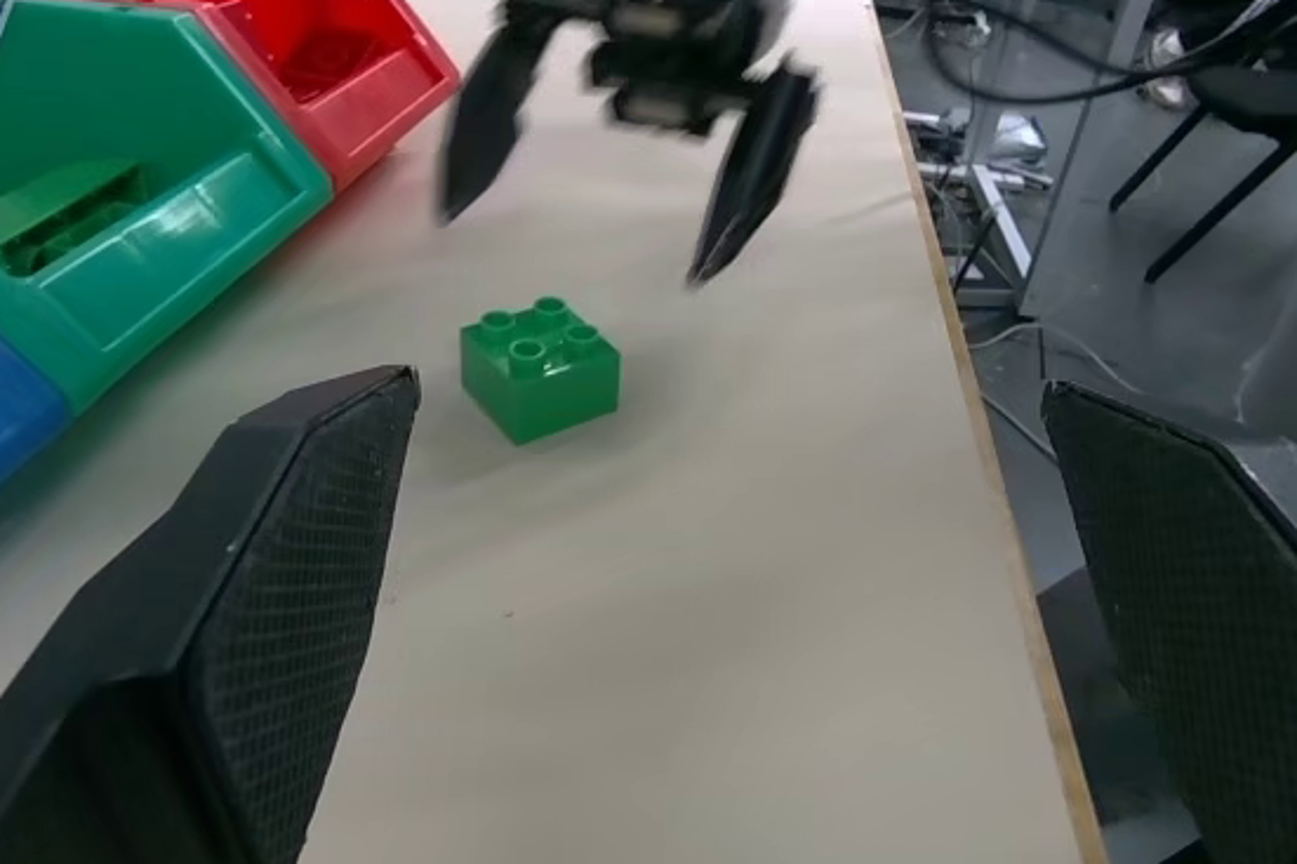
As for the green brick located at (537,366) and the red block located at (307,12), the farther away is the red block.
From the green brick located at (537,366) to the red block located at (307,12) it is 10in.
